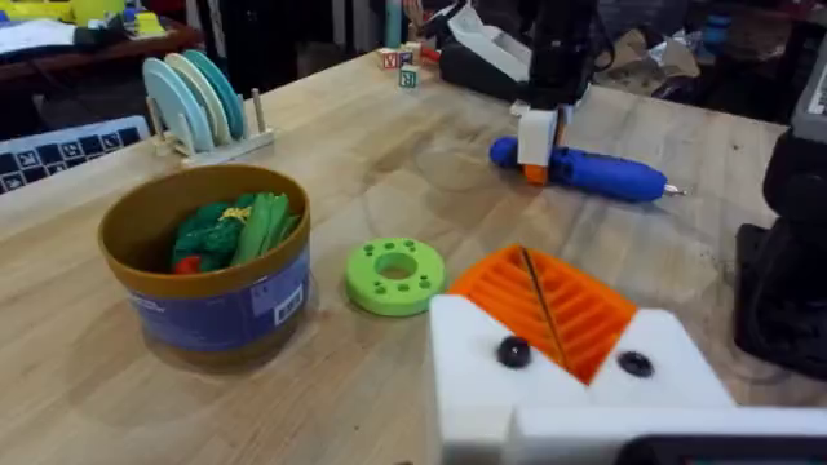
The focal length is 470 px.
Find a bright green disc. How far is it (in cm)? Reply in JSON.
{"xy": [394, 273], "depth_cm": 42.5}
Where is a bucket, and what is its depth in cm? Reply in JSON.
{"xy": [222, 314], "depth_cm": 29.8}
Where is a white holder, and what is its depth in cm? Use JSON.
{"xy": [251, 142], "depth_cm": 60.8}
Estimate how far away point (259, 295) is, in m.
0.304
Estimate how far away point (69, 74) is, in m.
1.277
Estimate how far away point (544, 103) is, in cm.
51.3
